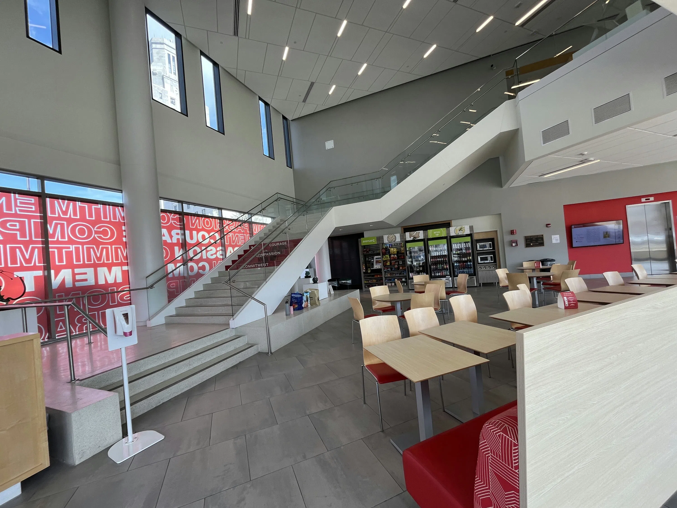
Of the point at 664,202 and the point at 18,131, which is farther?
the point at 664,202

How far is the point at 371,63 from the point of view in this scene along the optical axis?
9906 mm

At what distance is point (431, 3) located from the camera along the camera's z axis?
7.46 meters

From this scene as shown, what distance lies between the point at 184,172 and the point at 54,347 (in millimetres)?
4729

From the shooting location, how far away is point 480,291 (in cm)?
958

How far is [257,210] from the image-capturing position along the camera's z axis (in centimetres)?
1039

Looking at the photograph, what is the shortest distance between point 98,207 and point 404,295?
6.13 m

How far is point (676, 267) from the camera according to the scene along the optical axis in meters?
8.77

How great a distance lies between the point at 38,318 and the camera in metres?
4.75

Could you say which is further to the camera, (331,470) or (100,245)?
(100,245)

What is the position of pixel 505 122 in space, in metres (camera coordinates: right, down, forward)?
(3.89, -3.07, 6.89)

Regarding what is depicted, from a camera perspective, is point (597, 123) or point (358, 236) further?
point (358, 236)

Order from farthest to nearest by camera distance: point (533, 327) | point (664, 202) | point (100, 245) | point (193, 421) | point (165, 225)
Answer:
point (664, 202), point (165, 225), point (100, 245), point (193, 421), point (533, 327)

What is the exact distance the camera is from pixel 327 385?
343 centimetres

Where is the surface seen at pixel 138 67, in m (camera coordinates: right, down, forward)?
(-4.20, -3.90, 6.20)

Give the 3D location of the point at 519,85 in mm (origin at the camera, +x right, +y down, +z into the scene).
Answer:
(3998, -3724, 6527)

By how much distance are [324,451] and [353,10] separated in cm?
929

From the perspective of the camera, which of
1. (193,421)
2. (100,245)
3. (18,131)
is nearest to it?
(193,421)

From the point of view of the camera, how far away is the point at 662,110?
4.09 m

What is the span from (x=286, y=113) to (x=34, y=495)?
13.3 m

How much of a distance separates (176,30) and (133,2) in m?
1.83

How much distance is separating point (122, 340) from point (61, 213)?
4298 mm

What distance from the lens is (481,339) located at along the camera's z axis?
7.75 feet
